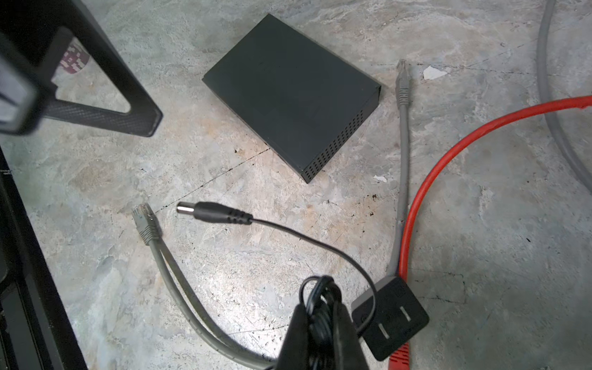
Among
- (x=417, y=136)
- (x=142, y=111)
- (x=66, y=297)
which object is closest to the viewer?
(x=142, y=111)

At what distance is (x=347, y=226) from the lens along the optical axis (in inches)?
7.82

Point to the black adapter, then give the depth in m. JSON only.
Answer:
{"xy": [393, 317], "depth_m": 0.125}

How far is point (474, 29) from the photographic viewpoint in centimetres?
21.6

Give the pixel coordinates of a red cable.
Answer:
[485,129]

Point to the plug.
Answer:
(209,212)

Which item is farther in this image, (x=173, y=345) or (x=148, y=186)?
(x=148, y=186)

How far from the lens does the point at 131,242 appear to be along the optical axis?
10.18 inches

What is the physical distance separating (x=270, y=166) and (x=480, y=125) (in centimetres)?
19.0

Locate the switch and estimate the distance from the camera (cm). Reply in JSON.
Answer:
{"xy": [289, 100], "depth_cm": 22.3}

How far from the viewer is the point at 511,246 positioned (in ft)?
0.521

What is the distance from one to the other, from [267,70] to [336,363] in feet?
0.780

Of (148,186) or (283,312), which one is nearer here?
(283,312)

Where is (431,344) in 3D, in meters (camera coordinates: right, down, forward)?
(0.094, 0.103, 0.158)

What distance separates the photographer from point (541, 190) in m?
0.162

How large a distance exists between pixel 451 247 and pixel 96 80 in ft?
1.544

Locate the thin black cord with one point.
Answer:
(320, 302)

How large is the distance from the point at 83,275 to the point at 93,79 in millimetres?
253

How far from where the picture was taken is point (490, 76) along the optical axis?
199mm

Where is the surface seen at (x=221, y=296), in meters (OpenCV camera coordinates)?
(-0.061, 0.089, 0.213)

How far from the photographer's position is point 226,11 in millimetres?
329

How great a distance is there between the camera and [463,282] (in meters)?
0.162
